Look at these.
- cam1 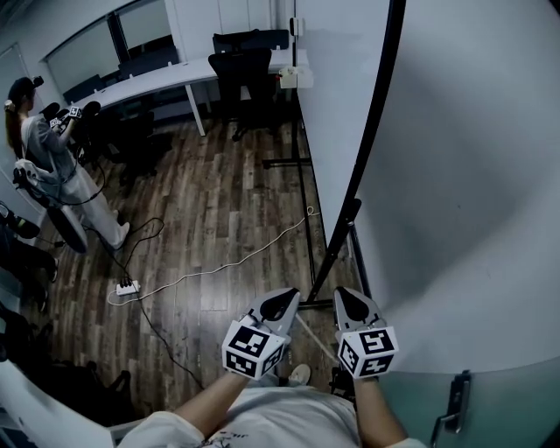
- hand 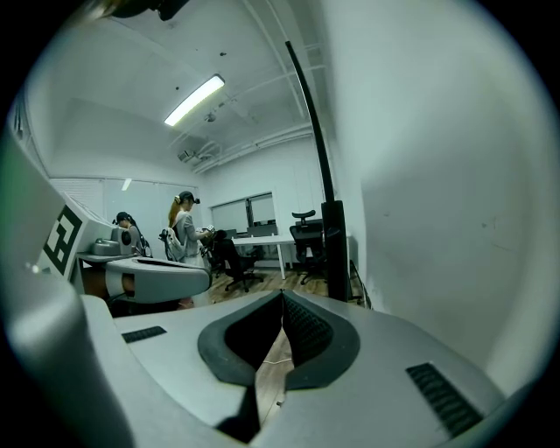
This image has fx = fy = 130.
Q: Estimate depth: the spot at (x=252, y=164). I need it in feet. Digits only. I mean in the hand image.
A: 10
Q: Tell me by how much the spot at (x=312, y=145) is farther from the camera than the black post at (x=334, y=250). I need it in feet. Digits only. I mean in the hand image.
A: 8
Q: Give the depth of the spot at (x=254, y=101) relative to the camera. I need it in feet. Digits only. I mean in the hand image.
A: 7
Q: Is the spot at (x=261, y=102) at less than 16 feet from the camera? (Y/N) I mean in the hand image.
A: Y
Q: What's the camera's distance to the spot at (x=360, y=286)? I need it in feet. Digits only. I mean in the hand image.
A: 5
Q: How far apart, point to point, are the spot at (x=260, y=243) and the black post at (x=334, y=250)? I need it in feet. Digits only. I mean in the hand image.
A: 8
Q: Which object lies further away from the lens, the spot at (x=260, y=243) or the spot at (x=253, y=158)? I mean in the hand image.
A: spot at (x=253, y=158)
